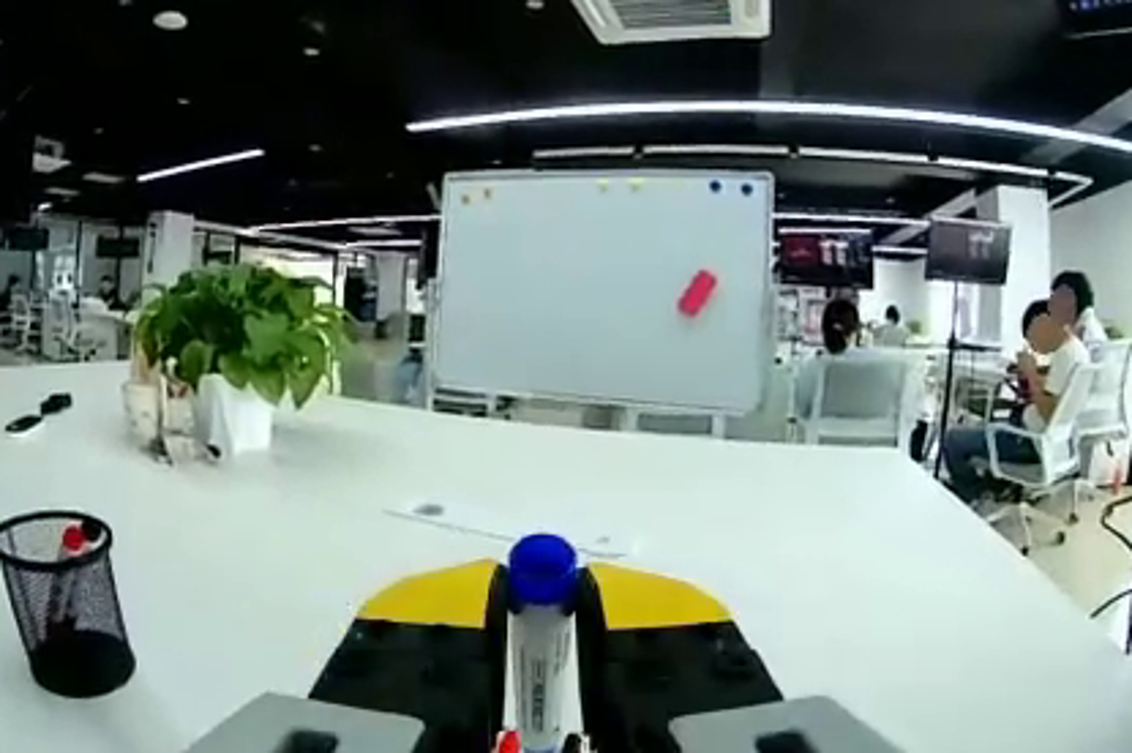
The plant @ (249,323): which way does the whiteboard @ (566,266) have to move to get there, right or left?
left
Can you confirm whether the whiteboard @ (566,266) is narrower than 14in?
no
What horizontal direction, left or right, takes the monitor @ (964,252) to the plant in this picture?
left
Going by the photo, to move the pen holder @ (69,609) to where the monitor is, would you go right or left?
right
